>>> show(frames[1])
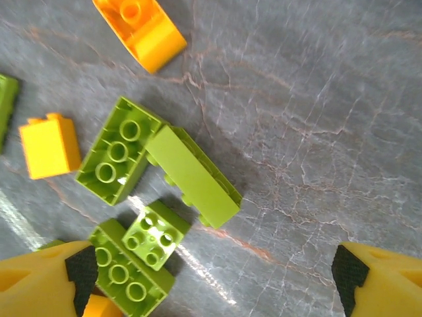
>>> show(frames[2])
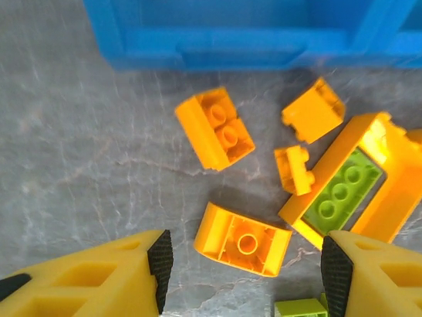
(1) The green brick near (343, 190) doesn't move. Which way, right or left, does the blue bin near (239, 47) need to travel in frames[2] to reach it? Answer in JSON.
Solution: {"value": "right"}
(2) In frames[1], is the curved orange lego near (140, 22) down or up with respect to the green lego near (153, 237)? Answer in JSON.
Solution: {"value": "up"}
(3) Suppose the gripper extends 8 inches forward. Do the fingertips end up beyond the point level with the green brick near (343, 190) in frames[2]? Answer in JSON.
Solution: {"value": true}
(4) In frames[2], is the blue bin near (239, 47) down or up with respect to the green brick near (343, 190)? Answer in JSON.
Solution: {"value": "up"}
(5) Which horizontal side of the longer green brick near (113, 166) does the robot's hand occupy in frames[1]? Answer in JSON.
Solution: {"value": "right"}
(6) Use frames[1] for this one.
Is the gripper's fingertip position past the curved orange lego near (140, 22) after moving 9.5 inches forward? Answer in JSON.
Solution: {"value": true}
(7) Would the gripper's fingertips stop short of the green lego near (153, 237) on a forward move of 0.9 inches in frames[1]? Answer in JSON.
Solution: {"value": true}
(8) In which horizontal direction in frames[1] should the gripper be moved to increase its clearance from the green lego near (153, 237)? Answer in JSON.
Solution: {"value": "right"}
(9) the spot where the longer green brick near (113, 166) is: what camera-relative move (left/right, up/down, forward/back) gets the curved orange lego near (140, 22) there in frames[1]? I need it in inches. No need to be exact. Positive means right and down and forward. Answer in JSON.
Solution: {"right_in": -1, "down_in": 4, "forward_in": 0}
